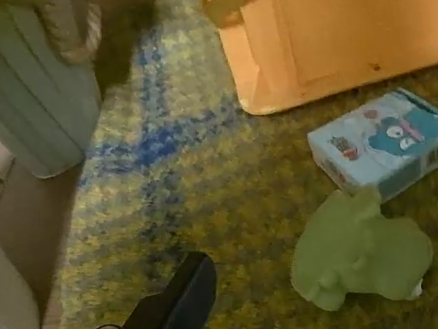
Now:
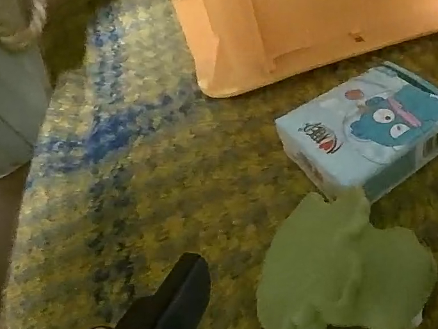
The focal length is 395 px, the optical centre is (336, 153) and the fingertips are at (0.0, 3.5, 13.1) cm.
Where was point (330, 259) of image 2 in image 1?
[350, 239]
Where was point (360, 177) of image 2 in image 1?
[375, 179]
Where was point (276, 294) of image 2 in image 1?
[306, 269]
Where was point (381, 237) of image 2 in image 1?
[390, 224]
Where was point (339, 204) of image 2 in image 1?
[358, 198]
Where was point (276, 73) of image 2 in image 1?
[306, 95]
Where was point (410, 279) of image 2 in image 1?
[412, 257]
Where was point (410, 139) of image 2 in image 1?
[415, 151]
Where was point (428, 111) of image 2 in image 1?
[431, 128]
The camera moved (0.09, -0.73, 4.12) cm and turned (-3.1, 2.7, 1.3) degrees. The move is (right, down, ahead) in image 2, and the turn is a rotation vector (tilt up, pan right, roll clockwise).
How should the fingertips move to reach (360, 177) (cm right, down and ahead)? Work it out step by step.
In image 1: (375, 179)
Lens distortion: small
With the camera's turn undone = (375, 179) rotated by (3.1, -2.7, -1.3) degrees = (357, 157)
Disparity in y = 157 - 177 = -20 px
Pixels from centre = 157 - 153 = 4 px
Depth = (focal length * move down - pixels from centre * move ahead) / disparity = (395 * (-0.73) - 4 * 4.12) / (-20) = (-288.35 - 16.48) / (-20) = -304.83 / (-20) = 15.2 cm
Right of the camera = (x - centre x) * depth / focal length = (360 - 336) * 15.2 / 395 = 0.9 cm
Down from the camera = (y - centre y) * depth / focal length = (177 - 153) * 15.2 / 395 = 0.9 cm
From the fingertips = (right, down, depth) - fingertips = (0.9, 0.9, 15.2) - (0.0, 3.5, 13.1) = (0.9, -2.6, 2.1) cm
Would closing now pinch that exact spot? no
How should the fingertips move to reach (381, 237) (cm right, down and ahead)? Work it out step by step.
In image 1: (390, 224)
Lens distortion: small
With the camera's turn undone = (390, 224) rotated by (3.1, -2.7, -1.3) degrees = (372, 201)
Disparity in y = 201 - 237 = -36 px
Pixels from centre = 201 - 153 = 48 px
Depth = (focal length * move down - pixels from centre * move ahead) / disparity = (395 * (-0.73) - 48 * 4.12) / (-36) = (-288.35 - 197.76) / (-36) = -486.11 / (-36) = 13.5 cm
Right of the camera = (x - centre x) * depth / focal length = (381 - 336) * 13.5 / 395 = 1.5 cm
Down from the camera = (y - centre y) * depth / focal length = (237 - 153) * 13.5 / 395 = 2.9 cm
From the fingertips = (right, down, depth) - fingertips = (1.5, 2.9, 13.5) - (0.0, 3.5, 13.1) = (1.5, -0.6, 0.4) cm
Would closing now pinch that exact spot? maybe
